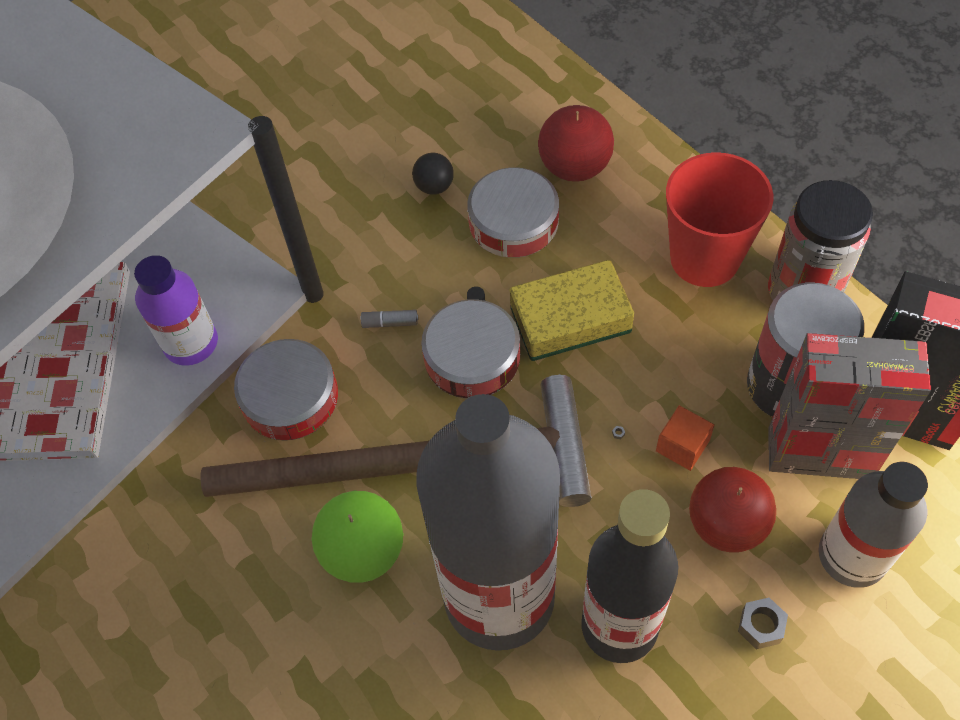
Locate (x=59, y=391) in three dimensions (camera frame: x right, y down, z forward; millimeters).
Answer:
(-362, 27, 966)

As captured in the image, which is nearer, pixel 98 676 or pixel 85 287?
pixel 85 287

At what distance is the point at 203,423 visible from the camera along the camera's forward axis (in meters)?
0.975

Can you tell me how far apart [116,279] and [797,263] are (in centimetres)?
60.2

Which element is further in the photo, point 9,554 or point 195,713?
point 9,554

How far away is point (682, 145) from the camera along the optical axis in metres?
1.105

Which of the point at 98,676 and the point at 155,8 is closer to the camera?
the point at 98,676

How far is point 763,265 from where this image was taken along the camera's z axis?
3.382 ft

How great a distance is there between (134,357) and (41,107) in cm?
25.2

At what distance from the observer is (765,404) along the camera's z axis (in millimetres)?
942

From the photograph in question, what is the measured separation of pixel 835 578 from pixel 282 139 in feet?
2.192

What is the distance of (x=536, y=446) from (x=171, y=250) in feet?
1.729

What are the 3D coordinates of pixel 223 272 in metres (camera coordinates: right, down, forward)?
(-0.237, -0.081, 1.039)

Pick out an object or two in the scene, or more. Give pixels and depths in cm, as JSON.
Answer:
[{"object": "bottle", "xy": [492, 522], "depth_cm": 65.5}, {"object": "ball", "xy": [432, 173], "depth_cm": 105.6}]

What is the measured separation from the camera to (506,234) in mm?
1018

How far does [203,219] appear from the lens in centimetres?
107.0

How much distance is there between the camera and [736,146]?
6.448 ft

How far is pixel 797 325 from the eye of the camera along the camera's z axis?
2.856ft
